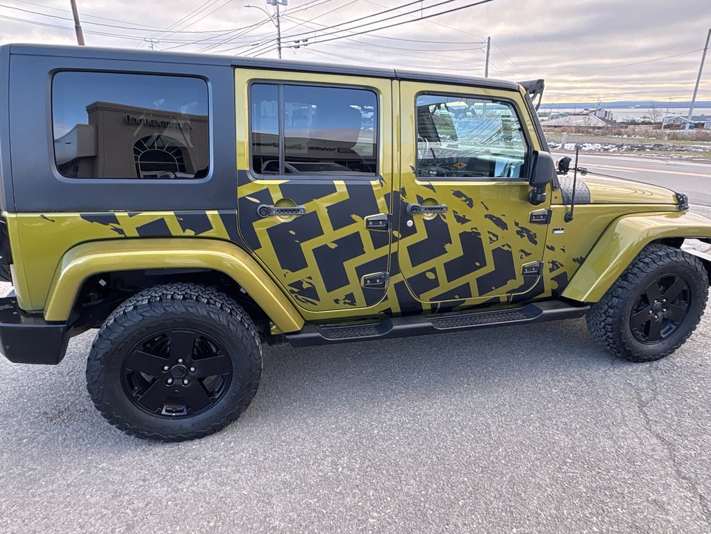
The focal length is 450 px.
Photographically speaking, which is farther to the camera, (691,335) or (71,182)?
(691,335)

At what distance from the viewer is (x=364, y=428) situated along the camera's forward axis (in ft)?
8.45

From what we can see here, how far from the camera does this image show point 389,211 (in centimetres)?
260

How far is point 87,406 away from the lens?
8.95 ft

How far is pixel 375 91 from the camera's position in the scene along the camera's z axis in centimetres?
253

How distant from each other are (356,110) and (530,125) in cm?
116

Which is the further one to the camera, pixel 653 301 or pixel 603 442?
pixel 653 301

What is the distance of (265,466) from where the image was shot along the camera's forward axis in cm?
228

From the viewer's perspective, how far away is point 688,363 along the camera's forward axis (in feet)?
10.7

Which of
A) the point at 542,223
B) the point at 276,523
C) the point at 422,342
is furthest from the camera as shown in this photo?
the point at 422,342

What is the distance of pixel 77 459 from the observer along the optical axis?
2.31 meters

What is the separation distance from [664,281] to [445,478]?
2.24 m

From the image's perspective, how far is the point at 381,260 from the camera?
8.80ft

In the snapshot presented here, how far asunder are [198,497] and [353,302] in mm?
1287

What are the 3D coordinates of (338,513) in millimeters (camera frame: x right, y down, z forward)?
(-75, 1088, 2008)

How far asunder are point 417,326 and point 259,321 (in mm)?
987

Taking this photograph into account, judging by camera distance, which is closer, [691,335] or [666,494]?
[666,494]

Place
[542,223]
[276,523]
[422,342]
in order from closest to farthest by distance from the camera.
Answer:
[276,523], [542,223], [422,342]

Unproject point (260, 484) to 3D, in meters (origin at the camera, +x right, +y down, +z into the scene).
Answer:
(-0.45, 1.04, 2.17)

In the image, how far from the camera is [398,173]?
258cm

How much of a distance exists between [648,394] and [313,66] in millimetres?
2835

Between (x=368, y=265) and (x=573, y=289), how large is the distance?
1490mm

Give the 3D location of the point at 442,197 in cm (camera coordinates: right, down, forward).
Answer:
(51, -41, 267)
